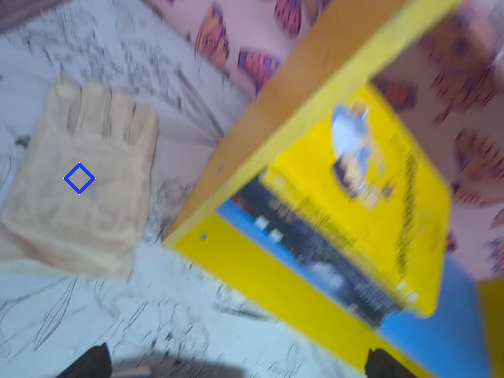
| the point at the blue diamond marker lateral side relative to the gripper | left |
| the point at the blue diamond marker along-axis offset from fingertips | 0.24 metres |
